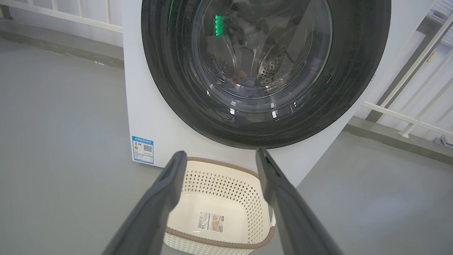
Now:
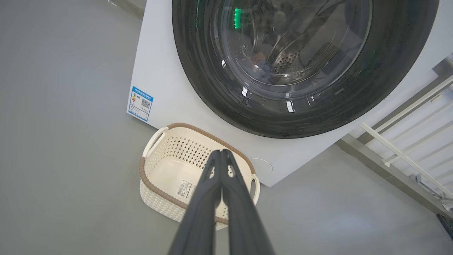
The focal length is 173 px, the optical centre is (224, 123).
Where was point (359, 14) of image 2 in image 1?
[318, 13]
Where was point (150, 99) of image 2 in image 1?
[151, 143]
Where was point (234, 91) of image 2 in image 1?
[223, 112]
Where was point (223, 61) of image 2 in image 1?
[207, 92]
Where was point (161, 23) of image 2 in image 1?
[141, 73]
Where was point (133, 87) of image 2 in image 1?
[133, 136]
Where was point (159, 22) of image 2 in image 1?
[139, 73]
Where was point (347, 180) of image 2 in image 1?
[370, 164]
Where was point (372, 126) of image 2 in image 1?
[377, 103]
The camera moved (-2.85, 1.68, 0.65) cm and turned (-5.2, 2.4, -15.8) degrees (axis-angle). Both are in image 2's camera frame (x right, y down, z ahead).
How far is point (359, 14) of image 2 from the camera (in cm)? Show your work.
Same point in image 1: (318, 13)
Lens distortion: too large to triangulate
Depth: about 30.2 cm
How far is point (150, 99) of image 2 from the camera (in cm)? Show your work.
Same point in image 1: (151, 143)
Lens distortion: small
Corrected for the turn = (151, 143) rotated by (5.2, -2.4, 15.8) degrees = (142, 106)
Parallax in x = 142 - 150 = -8 px, too small to triangulate
Depth: about 49.4 cm
